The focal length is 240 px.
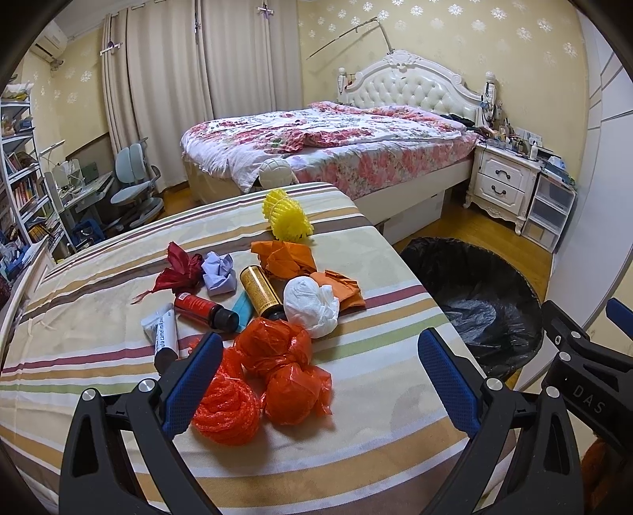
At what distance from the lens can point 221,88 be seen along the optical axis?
205.8 centimetres

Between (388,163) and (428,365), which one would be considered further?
(388,163)

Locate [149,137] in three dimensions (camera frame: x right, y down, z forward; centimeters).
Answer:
(-184.1, -139.8, 186.3)

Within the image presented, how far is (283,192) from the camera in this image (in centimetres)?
30.4

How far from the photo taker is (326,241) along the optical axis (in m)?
0.30

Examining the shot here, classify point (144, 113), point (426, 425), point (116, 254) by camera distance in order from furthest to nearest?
point (144, 113) > point (116, 254) > point (426, 425)

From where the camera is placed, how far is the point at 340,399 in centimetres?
15.3

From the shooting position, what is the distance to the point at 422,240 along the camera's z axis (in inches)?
15.66

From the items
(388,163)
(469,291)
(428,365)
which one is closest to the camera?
(428,365)

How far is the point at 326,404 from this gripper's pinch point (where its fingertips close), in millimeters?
61

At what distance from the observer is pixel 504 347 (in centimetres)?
27.8

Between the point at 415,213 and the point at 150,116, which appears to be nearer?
the point at 415,213

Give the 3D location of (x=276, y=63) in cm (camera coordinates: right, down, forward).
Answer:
(-54.7, -257.0, 224.0)

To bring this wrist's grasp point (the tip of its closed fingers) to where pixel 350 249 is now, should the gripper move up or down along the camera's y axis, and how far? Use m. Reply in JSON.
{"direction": "up", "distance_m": 0.055}

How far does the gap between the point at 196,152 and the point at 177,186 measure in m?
1.67

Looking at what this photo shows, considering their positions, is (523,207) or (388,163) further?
(523,207)

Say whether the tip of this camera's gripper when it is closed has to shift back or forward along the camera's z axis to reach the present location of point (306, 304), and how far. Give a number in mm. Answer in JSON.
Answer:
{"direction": "forward", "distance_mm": 45}

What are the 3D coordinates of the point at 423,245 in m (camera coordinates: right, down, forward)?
(0.181, -0.037, 0.397)

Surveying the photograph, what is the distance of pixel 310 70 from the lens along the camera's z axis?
2.57m

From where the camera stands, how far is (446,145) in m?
1.11

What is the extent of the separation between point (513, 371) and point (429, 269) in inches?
9.77

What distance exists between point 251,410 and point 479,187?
1.96 meters

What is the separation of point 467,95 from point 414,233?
144.3 cm

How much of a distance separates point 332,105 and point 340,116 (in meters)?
0.81

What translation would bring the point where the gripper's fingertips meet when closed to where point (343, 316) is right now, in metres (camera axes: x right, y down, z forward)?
(0.022, 0.009, 0.080)

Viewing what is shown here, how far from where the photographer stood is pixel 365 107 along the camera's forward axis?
2279mm

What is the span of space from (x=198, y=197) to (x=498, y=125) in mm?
2750
